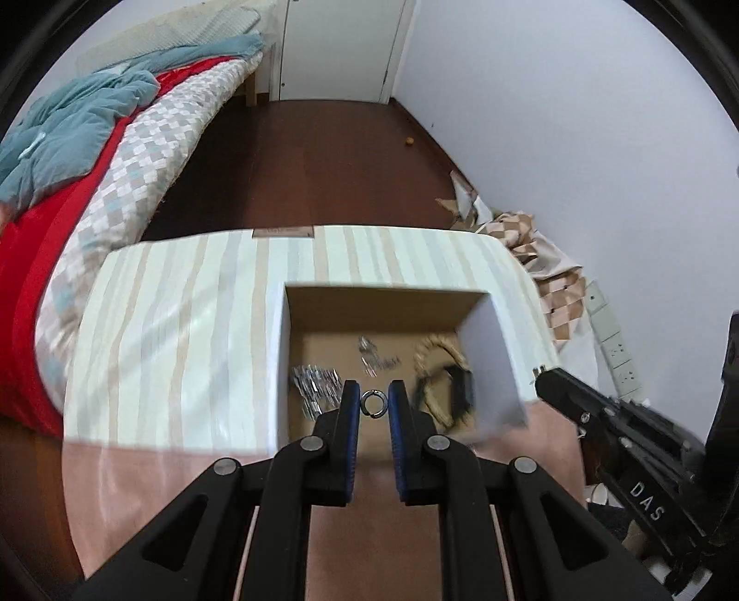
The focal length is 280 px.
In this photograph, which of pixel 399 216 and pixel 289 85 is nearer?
pixel 399 216

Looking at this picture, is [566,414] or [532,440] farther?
[532,440]

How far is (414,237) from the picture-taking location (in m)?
0.347

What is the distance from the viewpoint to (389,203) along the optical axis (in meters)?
1.088

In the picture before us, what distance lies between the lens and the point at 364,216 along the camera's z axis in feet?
3.345

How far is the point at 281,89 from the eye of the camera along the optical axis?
1.513 m

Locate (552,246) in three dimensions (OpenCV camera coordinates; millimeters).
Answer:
(544, -203, 712)

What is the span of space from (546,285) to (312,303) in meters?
0.696

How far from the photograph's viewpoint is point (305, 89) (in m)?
1.576

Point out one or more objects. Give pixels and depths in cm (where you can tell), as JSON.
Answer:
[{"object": "silver chain bracelet", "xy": [313, 389]}, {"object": "small silver ring", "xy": [373, 404]}, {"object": "open white cardboard box", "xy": [280, 370], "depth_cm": 17.8}, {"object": "beige beaded bracelet", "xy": [436, 365]}]

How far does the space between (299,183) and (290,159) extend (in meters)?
0.217

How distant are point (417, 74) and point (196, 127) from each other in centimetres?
159.9

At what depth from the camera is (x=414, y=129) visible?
61.19 inches

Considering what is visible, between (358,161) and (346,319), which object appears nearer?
(346,319)

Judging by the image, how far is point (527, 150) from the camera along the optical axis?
78.4 centimetres

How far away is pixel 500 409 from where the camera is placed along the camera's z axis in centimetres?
20.9

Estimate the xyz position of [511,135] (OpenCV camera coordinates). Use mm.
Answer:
(537, -688, 838)

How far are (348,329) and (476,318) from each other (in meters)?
0.119
